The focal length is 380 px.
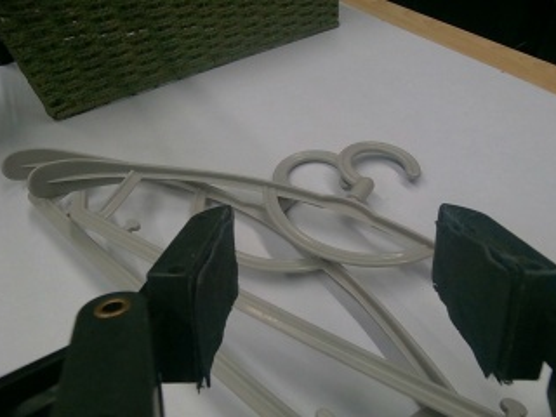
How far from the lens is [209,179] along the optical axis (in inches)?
11.20

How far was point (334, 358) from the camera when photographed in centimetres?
19.4

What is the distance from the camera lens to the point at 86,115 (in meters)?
0.408

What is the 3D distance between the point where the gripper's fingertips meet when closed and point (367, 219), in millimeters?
142

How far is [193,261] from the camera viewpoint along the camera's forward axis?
0.070 m

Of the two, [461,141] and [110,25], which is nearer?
[461,141]

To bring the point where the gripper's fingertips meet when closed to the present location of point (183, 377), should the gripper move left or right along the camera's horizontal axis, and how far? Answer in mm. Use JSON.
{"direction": "left", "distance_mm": 33}

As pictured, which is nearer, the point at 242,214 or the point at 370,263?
the point at 370,263

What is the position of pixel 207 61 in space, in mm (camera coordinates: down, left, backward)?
(-172, 82, -448)

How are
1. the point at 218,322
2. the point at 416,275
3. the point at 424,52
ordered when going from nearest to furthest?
the point at 218,322 → the point at 416,275 → the point at 424,52

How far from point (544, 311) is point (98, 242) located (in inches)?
10.95

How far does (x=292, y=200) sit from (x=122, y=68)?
0.837ft

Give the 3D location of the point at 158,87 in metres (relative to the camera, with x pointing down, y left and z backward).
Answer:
(-0.137, 0.134, -0.436)

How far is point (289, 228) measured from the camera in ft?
0.802

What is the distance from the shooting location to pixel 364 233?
0.259 m

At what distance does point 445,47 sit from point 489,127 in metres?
0.171

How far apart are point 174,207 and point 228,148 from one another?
79mm

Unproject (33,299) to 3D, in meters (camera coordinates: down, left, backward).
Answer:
(0.058, 0.156, -0.251)

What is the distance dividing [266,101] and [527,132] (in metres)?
0.247

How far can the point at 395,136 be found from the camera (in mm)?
333

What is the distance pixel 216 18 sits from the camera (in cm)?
42.6

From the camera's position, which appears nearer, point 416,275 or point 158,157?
point 416,275

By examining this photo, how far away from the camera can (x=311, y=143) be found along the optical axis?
0.338 metres

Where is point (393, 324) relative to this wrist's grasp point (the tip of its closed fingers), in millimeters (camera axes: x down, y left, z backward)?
(57, -47, -91)

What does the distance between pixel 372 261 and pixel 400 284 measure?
0.085 feet

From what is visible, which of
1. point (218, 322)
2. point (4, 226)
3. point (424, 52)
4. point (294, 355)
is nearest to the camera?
point (218, 322)

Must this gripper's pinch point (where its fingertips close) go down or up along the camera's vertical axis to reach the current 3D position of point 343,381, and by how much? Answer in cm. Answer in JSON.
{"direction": "down", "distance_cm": 8.3}
